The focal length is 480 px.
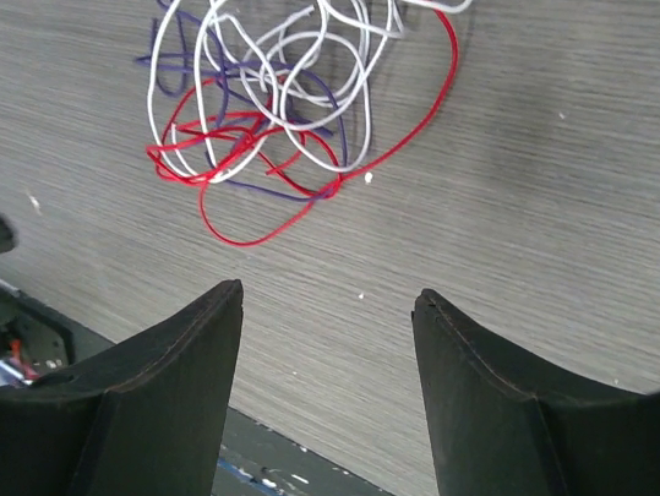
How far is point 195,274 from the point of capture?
0.30 m

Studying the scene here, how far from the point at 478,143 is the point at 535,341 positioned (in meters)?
0.09

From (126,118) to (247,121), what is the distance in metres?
0.09

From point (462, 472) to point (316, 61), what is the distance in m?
0.17

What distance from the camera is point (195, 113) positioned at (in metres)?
0.25

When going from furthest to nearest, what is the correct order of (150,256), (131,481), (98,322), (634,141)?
(98,322) → (150,256) → (634,141) → (131,481)

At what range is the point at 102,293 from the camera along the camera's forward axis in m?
0.36

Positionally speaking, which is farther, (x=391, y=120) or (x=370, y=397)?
(x=370, y=397)

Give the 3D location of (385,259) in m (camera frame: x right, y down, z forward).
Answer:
(0.026, 0.005, 0.227)

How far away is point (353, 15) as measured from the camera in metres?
0.19

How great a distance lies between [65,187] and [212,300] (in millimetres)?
263

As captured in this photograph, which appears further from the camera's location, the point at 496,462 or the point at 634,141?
the point at 634,141

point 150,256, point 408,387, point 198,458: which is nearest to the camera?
point 198,458

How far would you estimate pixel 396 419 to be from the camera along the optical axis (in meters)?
0.26

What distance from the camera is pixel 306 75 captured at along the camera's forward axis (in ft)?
0.67

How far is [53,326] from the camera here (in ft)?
1.33

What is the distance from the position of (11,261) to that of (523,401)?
0.46 metres

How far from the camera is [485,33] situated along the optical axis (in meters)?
0.17

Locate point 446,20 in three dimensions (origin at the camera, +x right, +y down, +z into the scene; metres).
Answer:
(0.041, -0.081, 0.167)

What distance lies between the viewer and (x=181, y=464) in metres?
0.09

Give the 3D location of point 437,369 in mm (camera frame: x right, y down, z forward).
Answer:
(25, 29, 113)

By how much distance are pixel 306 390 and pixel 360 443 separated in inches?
1.75

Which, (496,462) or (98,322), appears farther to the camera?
(98,322)
